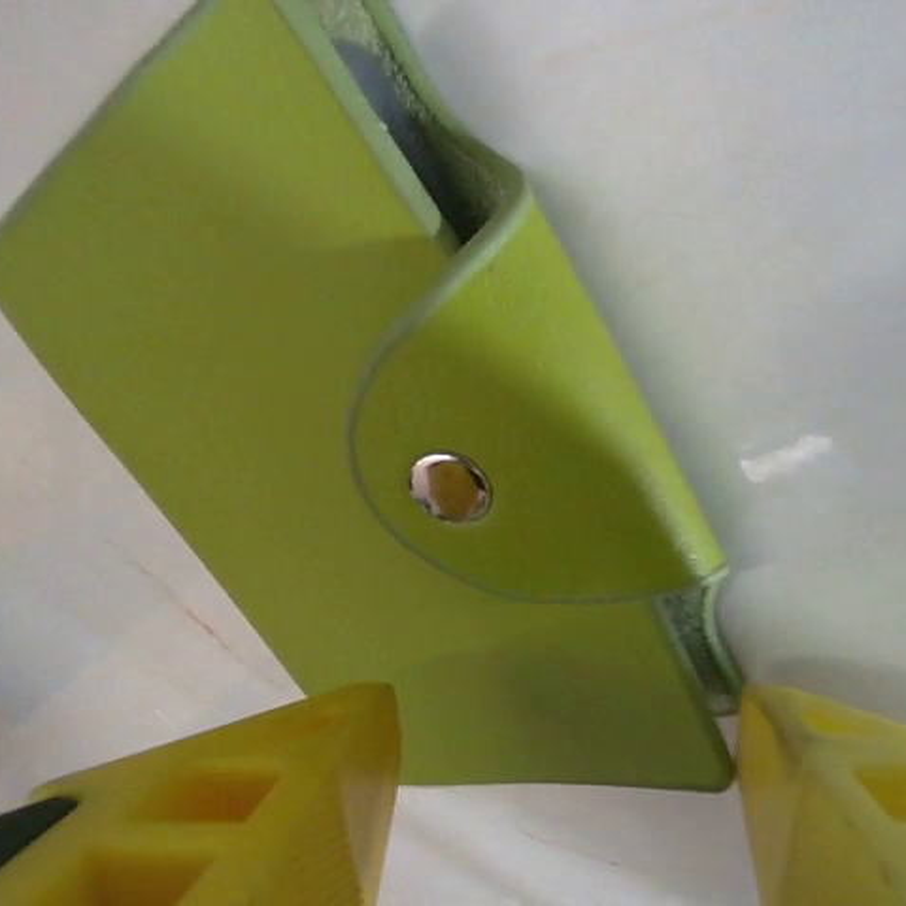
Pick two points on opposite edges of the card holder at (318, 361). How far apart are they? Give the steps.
Physical span ~ 11.3 cm
Edges: (130, 76), (694, 790)
Span in pixels = sqrt((694 - 130)**2 + (790 - 76)**2) = 910 px
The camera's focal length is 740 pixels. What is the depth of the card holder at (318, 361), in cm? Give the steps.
Depth = focal length * physical span / span in pixels = 740 * 11.3 / 910 = 9.2 cm
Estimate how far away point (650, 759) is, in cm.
10.7
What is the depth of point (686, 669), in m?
0.095
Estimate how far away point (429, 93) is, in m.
0.078
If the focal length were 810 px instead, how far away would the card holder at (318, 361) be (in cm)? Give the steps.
Depth = focal length * physical span / span in pixels = 810 * 11.3 / 910 = 10.1 cm
